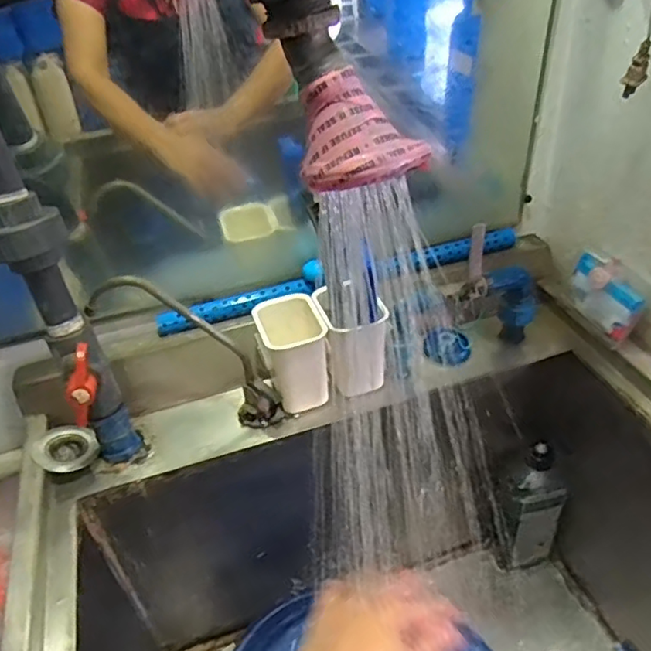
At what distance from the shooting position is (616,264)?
695mm

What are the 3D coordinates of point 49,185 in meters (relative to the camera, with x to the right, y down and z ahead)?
(-0.306, -0.156, 0.659)

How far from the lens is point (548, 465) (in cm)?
77.7

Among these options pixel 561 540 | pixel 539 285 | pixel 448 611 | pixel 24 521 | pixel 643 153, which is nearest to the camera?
pixel 448 611

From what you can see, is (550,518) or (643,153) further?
(550,518)

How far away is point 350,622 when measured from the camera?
0.427m

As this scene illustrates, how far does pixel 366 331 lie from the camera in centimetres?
67.1

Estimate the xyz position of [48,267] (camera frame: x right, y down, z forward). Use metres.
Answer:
(-0.262, -0.055, 0.562)

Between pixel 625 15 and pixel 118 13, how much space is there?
91.1 centimetres

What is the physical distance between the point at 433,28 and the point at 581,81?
1.157 metres

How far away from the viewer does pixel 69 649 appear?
0.506 meters

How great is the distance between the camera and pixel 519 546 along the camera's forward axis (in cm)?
88.9

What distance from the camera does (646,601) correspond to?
84.0cm

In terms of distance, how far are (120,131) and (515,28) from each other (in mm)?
702

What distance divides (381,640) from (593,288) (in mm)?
490

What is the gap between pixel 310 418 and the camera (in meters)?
0.680

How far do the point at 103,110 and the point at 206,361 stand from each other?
653 mm

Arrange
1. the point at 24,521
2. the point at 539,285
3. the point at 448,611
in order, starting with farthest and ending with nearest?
1. the point at 539,285
2. the point at 24,521
3. the point at 448,611

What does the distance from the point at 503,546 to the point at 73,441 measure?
2.077ft

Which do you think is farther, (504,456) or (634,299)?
(504,456)

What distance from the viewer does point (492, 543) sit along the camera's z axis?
91.0cm

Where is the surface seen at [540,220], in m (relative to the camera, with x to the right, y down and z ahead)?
(0.296, -0.145, 0.820)

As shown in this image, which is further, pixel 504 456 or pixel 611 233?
pixel 504 456
